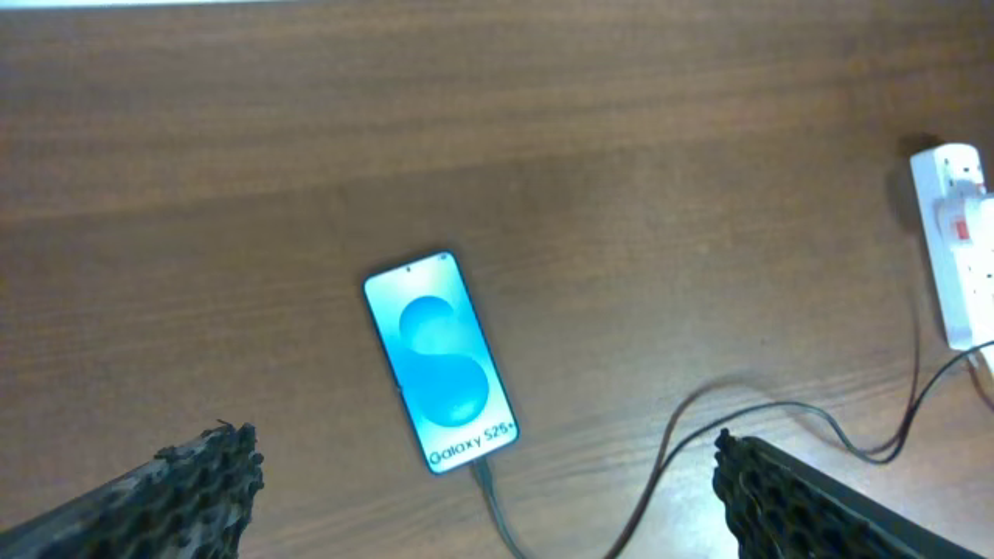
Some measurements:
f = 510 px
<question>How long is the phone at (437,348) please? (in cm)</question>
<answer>15.7</answer>
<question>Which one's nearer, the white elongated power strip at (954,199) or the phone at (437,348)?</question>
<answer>phone</answer>
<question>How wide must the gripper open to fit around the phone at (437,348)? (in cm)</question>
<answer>7.4</answer>
